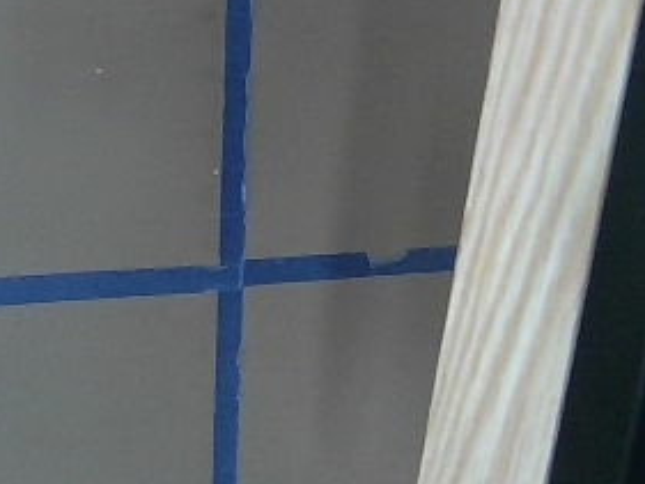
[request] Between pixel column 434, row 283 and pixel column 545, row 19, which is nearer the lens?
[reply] pixel column 545, row 19
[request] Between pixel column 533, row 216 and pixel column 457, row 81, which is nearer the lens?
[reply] pixel column 533, row 216
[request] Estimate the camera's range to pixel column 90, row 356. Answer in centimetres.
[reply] 36.6 cm
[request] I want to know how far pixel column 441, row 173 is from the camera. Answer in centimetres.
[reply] 40.5 cm
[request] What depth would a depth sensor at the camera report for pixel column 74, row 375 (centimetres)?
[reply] 36.5 cm
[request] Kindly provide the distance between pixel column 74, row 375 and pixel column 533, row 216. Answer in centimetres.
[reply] 19.4 cm
